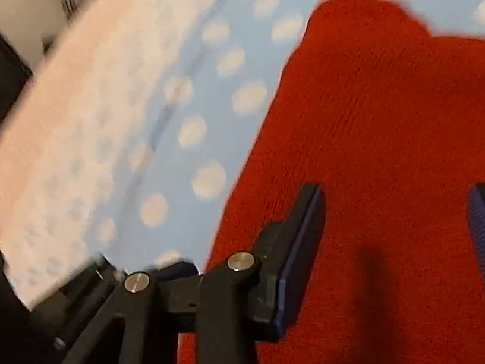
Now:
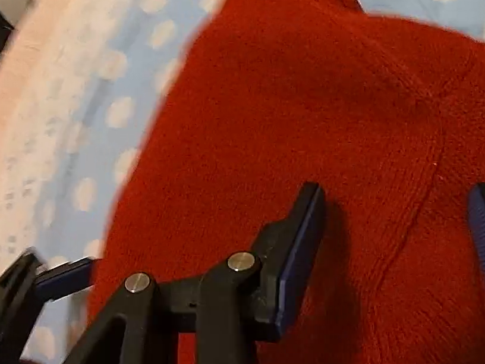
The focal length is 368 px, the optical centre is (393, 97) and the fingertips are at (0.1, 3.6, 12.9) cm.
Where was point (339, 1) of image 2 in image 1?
[415, 25]
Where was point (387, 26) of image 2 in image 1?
[455, 43]
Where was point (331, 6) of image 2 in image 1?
[408, 29]
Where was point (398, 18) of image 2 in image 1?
[465, 37]
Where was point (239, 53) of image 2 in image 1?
[329, 72]
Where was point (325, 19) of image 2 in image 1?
[402, 40]
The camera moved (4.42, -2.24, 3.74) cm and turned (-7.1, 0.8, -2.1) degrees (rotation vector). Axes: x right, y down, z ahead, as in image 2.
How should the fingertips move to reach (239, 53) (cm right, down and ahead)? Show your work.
Match in image 1: (329, 72)
Lens distortion: too large to triangulate
Estimated depth: about 15.7 cm
Right of the camera: about -7.0 cm
Down from the camera: about -2.0 cm
Offset = (right, down, depth) - fingertips = (-7.0, -2.0, 15.7) - (0.1, 3.6, 12.9) = (-7.1, -5.6, 2.8) cm
Between the fingers? no
